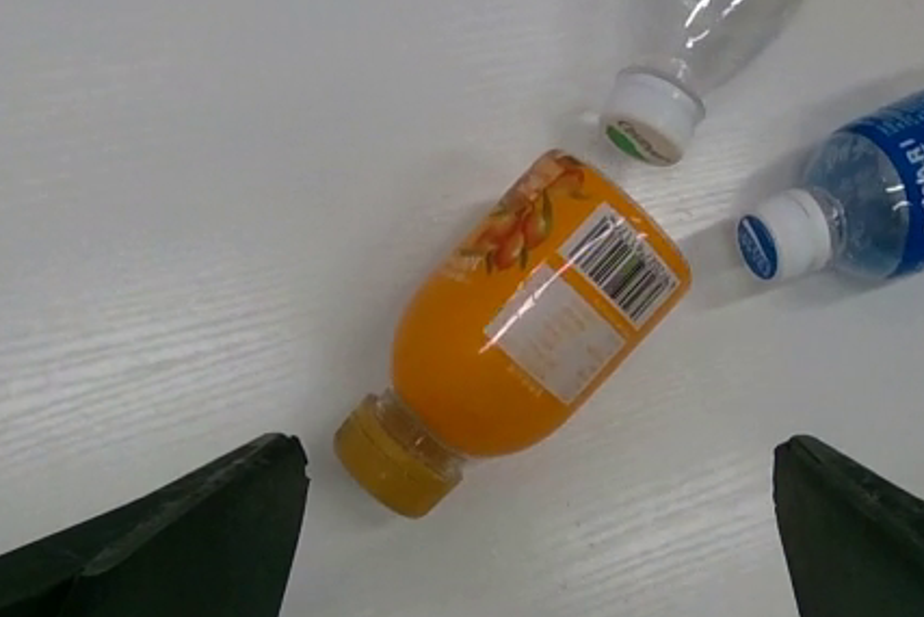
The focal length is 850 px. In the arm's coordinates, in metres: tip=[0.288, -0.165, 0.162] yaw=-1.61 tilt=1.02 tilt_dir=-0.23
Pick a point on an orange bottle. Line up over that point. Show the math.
Orange bottle: at (563, 276)
Going straight down, the gripper lands at: (448, 443)
Offset right in the picture: about 0.028 m
Offset up in the picture: about 0.047 m
Picture right, in the arm's axes = (cos(yaw), sin(yaw)) = (cos(-1.61), sin(-1.61)) = (-0.039, -0.999)
Picture up, in the arm's axes = (-sin(yaw), cos(yaw)) = (0.999, -0.039)
Move = offset right * picture right + offset up * picture up = 0.028 * (-0.039, -0.999) + 0.047 * (0.999, -0.039) = (0.046, -0.030) m
Goal = tip + move = (0.288, -0.165) + (0.046, -0.030) = (0.334, -0.195) m
Length of the move = sqrt(0.046^2 + (-0.030)^2) = 0.055 m
Lined up before the move (within 0.02 m)? 0.055 >= 0.02, so no
